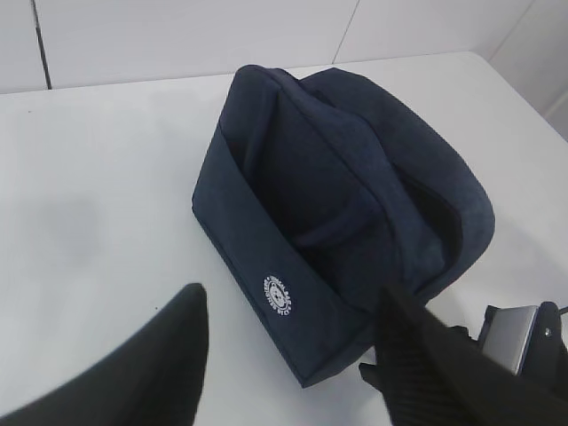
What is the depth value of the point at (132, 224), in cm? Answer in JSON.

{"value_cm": 42.9}

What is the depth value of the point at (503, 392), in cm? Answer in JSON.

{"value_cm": 6.9}

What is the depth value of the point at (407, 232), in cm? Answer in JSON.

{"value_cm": 25.9}

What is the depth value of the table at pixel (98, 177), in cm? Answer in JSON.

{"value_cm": 45.0}

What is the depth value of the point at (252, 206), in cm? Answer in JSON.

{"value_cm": 32.8}

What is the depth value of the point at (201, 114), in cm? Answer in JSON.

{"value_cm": 54.4}

